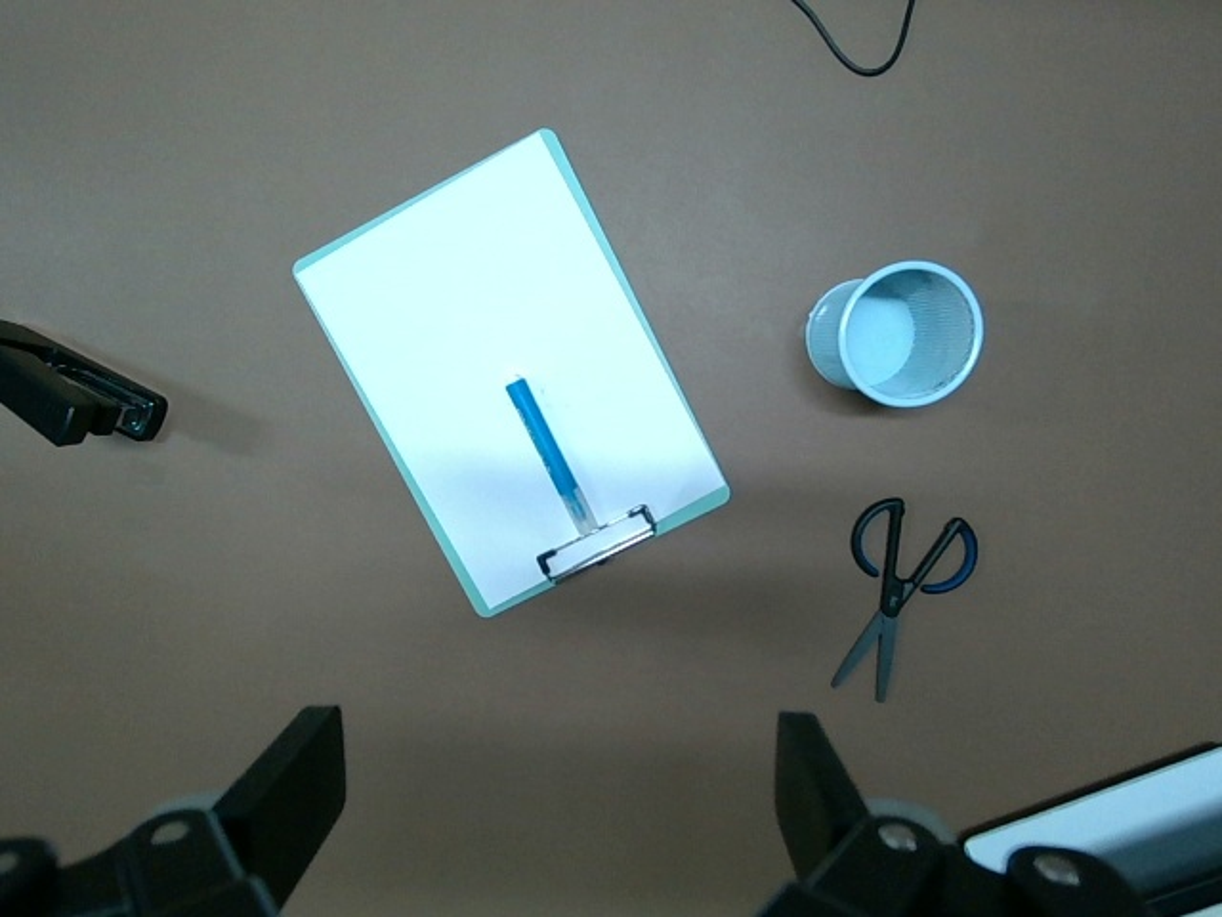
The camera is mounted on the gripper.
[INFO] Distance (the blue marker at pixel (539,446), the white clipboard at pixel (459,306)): 12.1 centimetres.
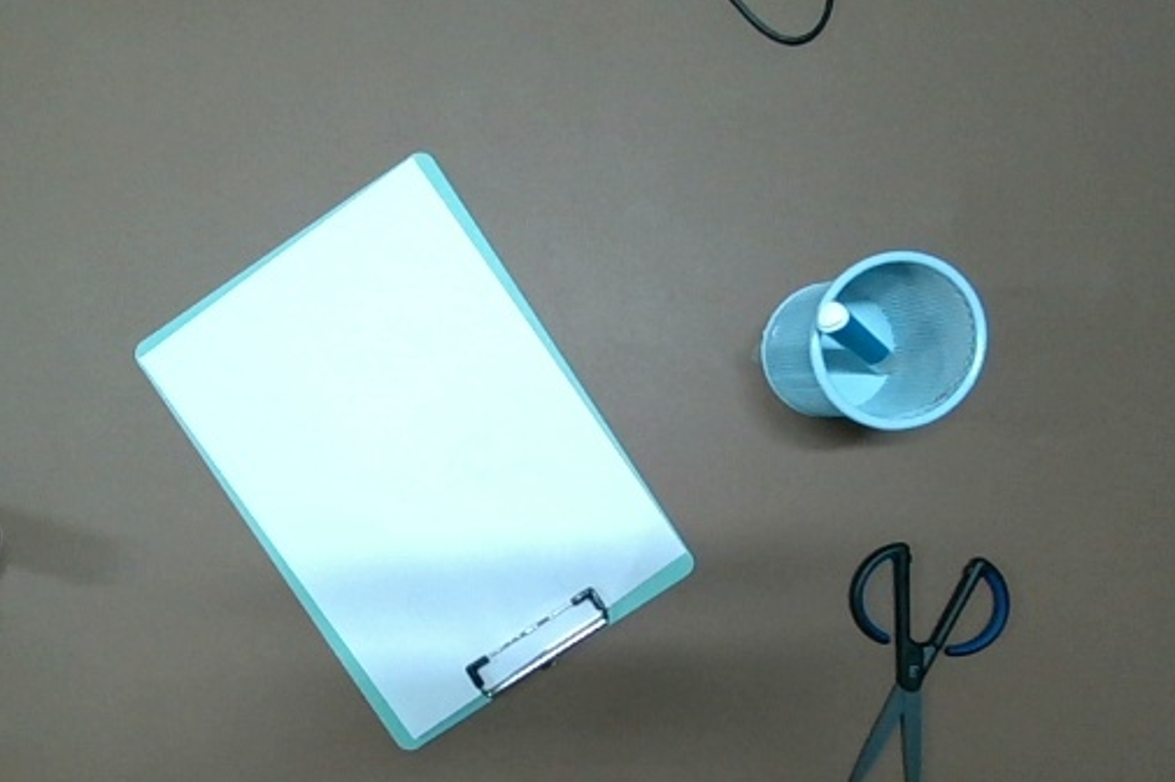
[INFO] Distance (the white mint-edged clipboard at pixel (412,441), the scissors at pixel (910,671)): 34.1 centimetres.
